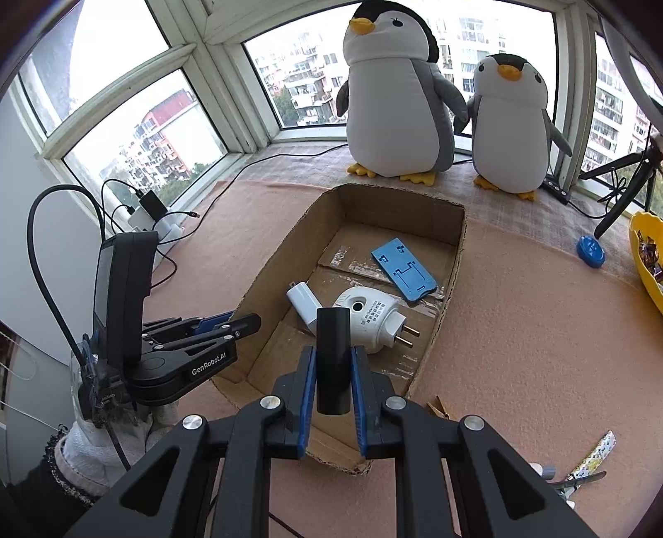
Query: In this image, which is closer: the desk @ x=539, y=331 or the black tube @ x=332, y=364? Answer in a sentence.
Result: Looking at the desk @ x=539, y=331 and the black tube @ x=332, y=364, the camera sits closer to the black tube.
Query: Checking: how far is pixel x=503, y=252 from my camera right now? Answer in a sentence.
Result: The distance between the camera and pixel x=503, y=252 comes out to 254mm.
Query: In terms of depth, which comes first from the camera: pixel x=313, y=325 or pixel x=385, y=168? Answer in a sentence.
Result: Looking at pixel x=313, y=325 and pixel x=385, y=168, the camera sits closer to pixel x=313, y=325.
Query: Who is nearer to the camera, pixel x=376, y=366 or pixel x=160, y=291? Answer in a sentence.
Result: From the camera's viewpoint, the closer of pixel x=376, y=366 and pixel x=160, y=291 is pixel x=376, y=366.
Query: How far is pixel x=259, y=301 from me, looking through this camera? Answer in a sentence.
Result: In camera coordinates, pixel x=259, y=301 has a depth of 252mm.
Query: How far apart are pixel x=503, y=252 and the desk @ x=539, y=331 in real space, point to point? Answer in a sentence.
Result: The distance of pixel x=503, y=252 from the desk @ x=539, y=331 is about 105mm.
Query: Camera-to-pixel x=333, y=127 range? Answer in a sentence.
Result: In camera coordinates, pixel x=333, y=127 has a depth of 510mm.
